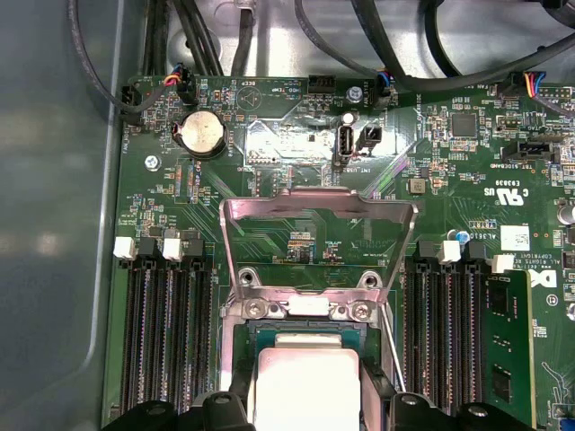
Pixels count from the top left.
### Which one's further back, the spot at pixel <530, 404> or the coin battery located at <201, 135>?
The coin battery located at <201, 135> is further.

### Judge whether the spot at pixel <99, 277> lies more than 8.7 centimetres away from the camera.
yes

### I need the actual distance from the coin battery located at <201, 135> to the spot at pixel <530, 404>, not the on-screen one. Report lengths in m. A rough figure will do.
Roughly 0.17 metres.

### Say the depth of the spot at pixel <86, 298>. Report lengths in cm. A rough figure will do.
Somewhere near 15 centimetres.

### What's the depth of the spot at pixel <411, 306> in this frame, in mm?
The camera is 157 millimetres from the spot at pixel <411, 306>.

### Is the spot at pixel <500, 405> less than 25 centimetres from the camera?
yes

